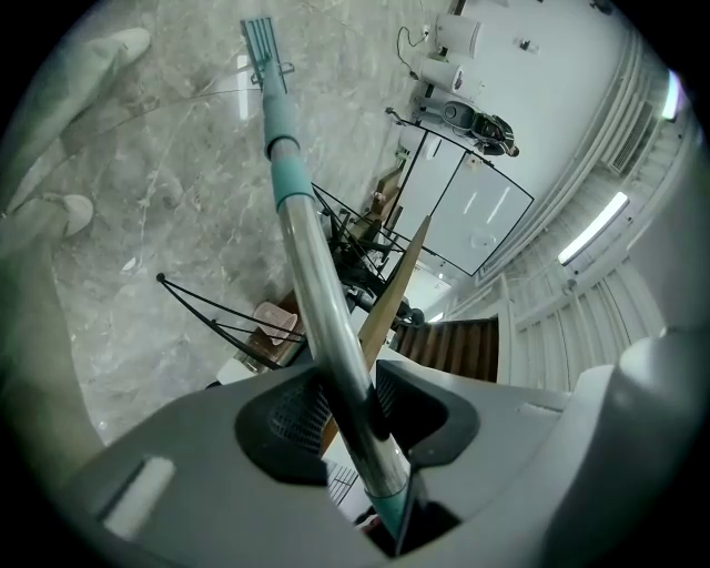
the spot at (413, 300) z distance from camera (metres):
4.75
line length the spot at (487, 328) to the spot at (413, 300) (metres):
2.48
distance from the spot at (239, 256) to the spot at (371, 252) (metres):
0.94
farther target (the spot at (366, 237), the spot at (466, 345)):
spot at (466, 345)
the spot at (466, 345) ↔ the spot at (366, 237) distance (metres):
2.63
